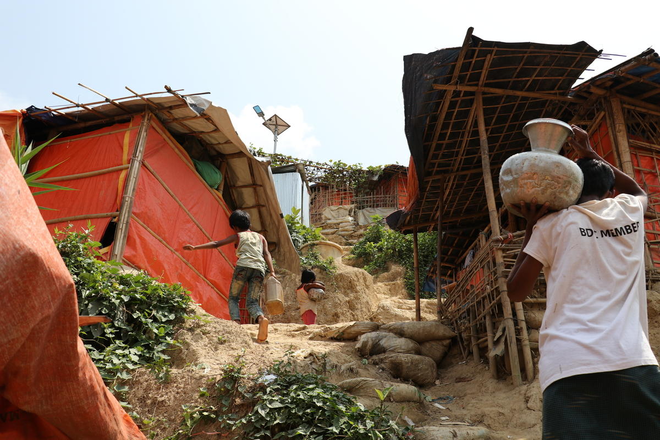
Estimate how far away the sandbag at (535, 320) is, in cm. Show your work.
Opposite edges: (524, 313), (544, 313)
Real size ≈ 18.1 cm
Size in pixels = 544 - 524 = 20 px
Focal length ≈ 570 px
Depth = focal length × real size / size in pixels = 570 × 18.1 / 20 = 515.9 cm
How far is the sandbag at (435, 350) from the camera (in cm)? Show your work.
Opposite edges: (419, 344), (450, 344)
Real size ≈ 35.0 cm
Size in pixels = 450 - 419 = 31 px
Depth = focal length × real size / size in pixels = 570 × 35.0 / 31 = 643.5 cm
